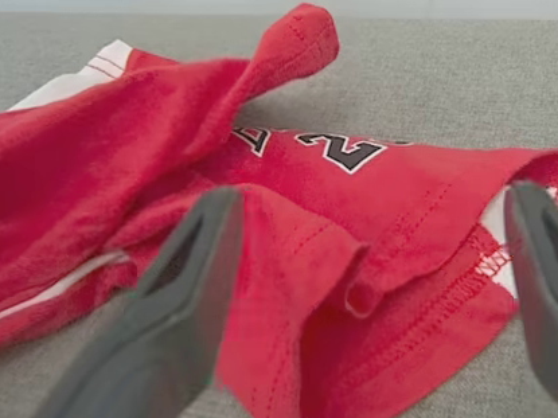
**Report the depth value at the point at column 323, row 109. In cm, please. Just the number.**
27.9

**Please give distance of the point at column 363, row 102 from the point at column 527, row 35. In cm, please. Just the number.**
10.4

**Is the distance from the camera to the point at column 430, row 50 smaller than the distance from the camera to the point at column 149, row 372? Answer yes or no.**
No.

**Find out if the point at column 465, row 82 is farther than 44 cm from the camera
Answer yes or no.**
No.

